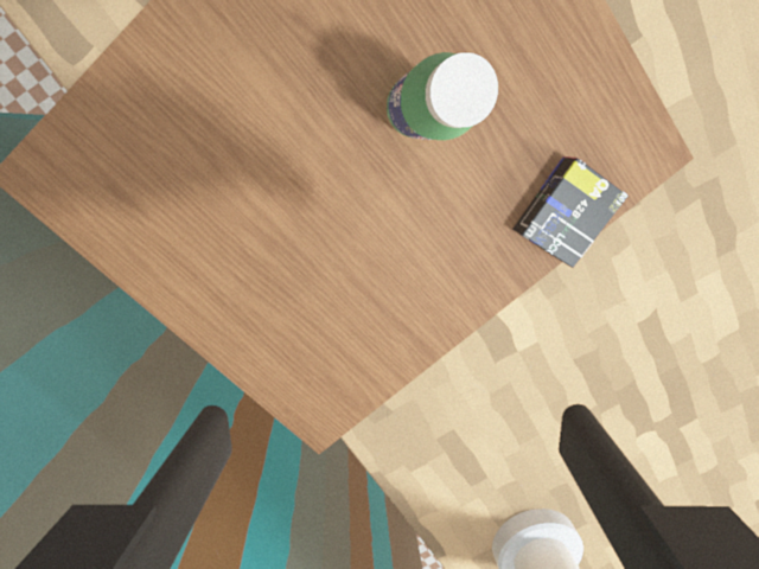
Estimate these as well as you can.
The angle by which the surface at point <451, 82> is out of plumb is 90 deg.
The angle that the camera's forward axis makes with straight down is 20 deg.
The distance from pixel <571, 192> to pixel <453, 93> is 172mm.
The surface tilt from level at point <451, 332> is 0 deg.
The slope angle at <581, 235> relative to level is 0 deg.
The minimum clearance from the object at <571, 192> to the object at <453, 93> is 95mm.
